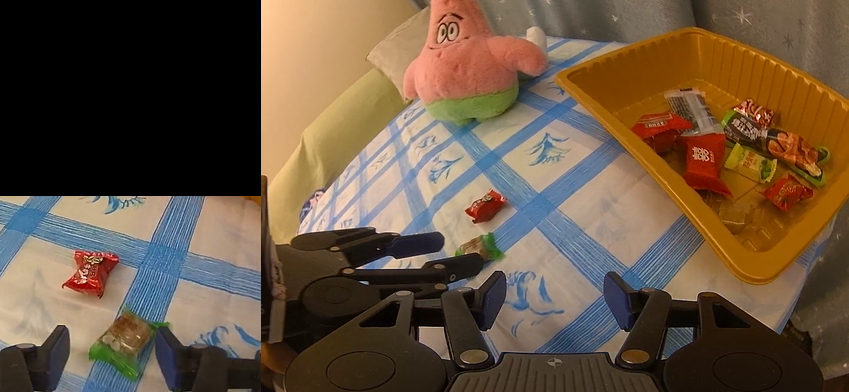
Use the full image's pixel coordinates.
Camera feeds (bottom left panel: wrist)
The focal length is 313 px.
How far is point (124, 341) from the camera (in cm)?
16.7
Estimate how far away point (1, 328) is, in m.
0.192
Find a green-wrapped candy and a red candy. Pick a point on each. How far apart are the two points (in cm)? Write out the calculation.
Green-wrapped candy: at (128, 340), depth ≈ 16.7 cm
Red candy: at (89, 273), depth ≈ 19.4 cm
Difference across the image ≈ 4.3 cm
Depth difference = 19.4 − 16.7 = 2.7 cm
Total distance = √(difference across the image² + depth difference²) = √(4.3² + 2.7²) = 5.1 cm
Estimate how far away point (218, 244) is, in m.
0.227
